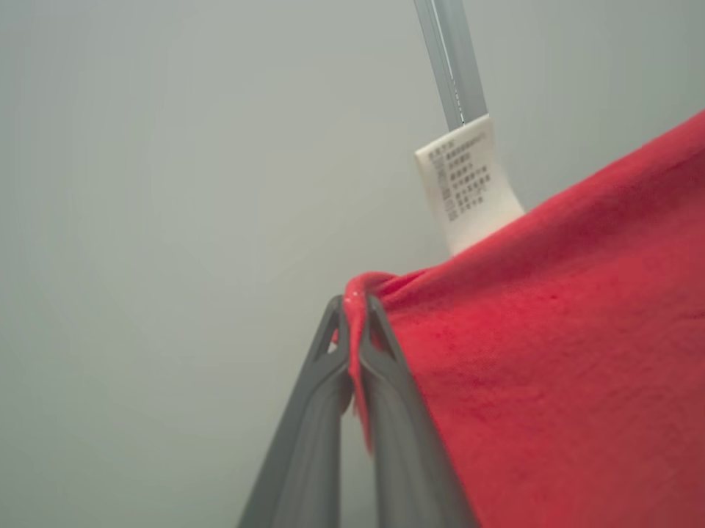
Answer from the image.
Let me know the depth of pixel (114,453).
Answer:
0.505 m, roughly.
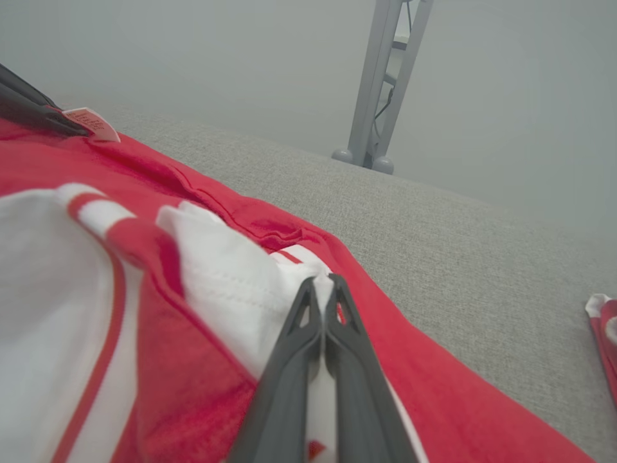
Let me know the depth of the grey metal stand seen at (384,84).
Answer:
0.499 m, roughly.
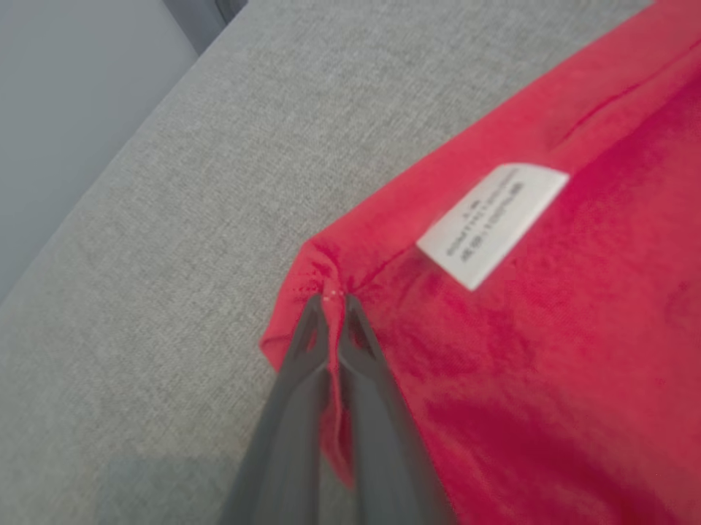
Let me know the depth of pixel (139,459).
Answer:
0.096 m, roughly.
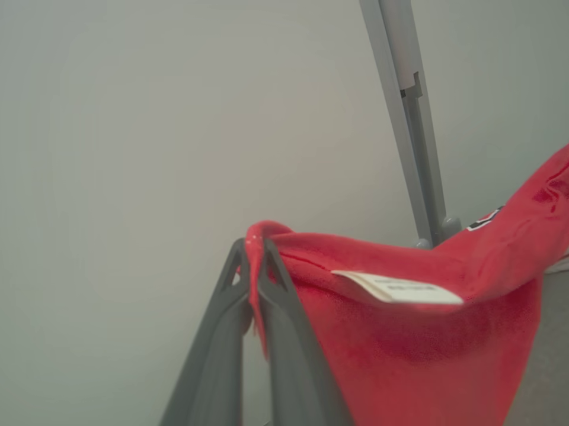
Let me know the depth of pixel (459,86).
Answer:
0.462 m, roughly.
